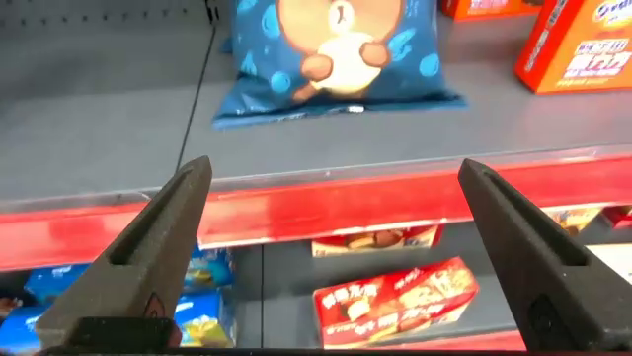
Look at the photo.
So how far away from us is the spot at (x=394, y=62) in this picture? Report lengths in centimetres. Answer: approximately 26.9 centimetres
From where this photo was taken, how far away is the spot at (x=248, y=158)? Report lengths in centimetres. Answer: approximately 24.3 centimetres
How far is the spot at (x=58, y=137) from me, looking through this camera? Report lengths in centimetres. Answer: approximately 26.8 centimetres
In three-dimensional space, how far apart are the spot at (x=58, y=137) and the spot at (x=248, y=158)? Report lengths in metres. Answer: approximately 0.168 metres
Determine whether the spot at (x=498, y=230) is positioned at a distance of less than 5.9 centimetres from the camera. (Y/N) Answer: N
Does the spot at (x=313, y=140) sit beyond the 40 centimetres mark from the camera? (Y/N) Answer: N
